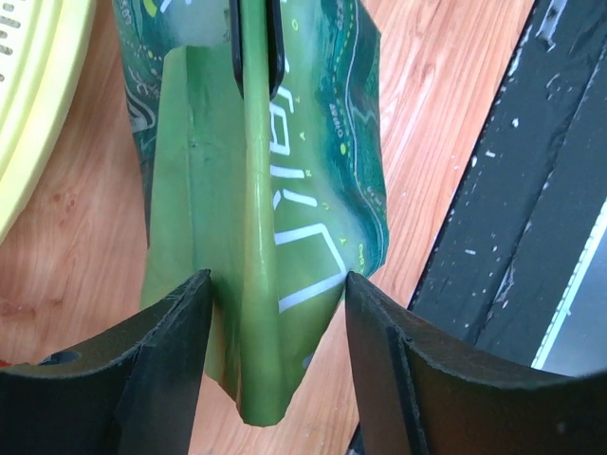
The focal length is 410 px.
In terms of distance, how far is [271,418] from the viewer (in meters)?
0.116

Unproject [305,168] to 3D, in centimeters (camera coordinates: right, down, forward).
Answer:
(0.1, -2.2, 15.1)

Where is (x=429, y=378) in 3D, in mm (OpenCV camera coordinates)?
(21, 25, 68)

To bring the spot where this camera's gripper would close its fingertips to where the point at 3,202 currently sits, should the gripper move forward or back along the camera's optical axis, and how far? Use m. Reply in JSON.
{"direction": "forward", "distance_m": 0.056}

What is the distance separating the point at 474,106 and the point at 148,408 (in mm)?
323

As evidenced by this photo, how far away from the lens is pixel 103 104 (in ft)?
0.930

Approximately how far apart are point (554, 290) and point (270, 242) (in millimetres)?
318

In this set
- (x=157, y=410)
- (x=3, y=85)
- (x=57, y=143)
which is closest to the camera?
(x=157, y=410)

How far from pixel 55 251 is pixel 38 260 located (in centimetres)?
1.4

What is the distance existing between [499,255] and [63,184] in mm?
339

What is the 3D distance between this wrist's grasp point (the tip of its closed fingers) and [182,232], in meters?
0.040

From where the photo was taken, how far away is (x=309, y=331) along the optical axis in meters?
0.130

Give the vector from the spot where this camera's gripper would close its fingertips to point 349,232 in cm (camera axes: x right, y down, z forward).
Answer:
(2.7, -1.7, 0.9)

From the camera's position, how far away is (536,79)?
325 mm

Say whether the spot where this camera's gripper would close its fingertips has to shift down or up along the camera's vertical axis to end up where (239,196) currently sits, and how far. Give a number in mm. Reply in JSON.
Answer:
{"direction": "up", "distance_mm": 29}

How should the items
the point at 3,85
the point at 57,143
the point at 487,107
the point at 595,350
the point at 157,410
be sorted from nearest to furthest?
the point at 157,410 < the point at 3,85 < the point at 57,143 < the point at 487,107 < the point at 595,350

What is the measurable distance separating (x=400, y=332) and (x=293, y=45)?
110 millimetres

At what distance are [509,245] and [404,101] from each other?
143 mm

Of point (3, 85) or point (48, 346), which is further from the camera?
point (48, 346)

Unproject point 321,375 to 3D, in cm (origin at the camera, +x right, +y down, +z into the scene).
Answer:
(1.5, 12.1, 33.3)

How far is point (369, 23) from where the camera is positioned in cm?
20.9

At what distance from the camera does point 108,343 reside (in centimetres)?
7.8

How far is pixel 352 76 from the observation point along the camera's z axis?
0.658ft

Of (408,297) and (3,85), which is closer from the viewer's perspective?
(3,85)

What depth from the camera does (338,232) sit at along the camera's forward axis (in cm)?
15.2

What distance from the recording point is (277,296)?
0.118 m
